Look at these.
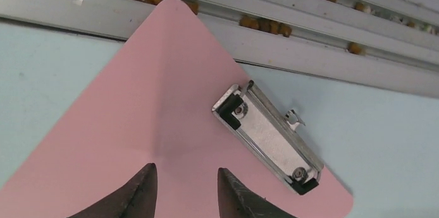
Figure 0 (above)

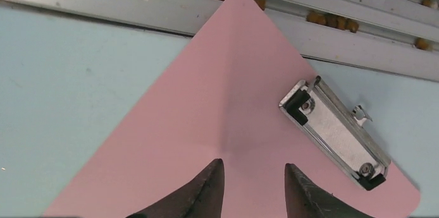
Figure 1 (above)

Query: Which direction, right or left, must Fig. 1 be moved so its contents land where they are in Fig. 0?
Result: Left
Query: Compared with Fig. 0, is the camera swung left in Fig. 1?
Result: Yes
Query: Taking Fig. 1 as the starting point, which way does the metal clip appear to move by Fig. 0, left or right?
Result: Left
